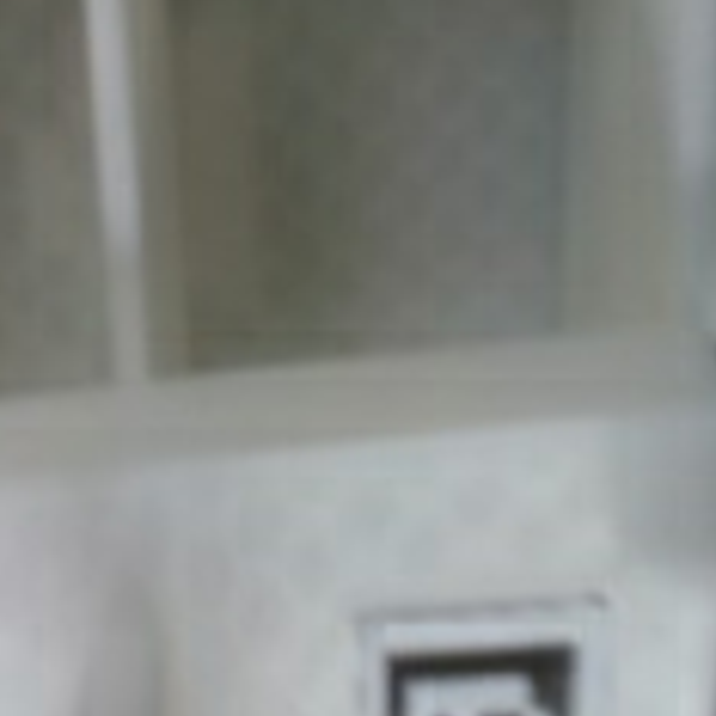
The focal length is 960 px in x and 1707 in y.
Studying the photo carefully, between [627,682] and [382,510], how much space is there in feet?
0.093

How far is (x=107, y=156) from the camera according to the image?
101 mm

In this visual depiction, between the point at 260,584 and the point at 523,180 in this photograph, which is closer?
the point at 260,584

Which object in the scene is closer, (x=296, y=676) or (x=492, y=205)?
(x=296, y=676)

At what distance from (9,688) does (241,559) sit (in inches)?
1.05

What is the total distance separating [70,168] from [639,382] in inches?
3.35

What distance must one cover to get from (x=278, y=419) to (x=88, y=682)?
2.4cm

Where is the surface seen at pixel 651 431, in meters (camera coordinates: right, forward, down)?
(0.028, 0.098, 0.004)

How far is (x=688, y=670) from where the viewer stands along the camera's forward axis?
10.5cm

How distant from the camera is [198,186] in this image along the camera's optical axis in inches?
5.73

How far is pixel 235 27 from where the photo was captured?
0.460ft

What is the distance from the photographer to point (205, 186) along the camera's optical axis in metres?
0.146

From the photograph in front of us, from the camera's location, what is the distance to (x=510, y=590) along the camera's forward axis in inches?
3.99

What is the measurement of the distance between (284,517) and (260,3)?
58mm

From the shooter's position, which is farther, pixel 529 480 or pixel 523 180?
pixel 523 180

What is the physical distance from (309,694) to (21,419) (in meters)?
0.035

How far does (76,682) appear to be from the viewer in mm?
100

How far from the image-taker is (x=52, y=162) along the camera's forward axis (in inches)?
5.60

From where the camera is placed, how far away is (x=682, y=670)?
105mm

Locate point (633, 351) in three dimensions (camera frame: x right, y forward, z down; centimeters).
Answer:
(2.8, 10.2, 0.0)

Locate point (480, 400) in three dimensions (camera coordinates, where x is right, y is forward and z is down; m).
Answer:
(0.012, 0.098, 0.002)
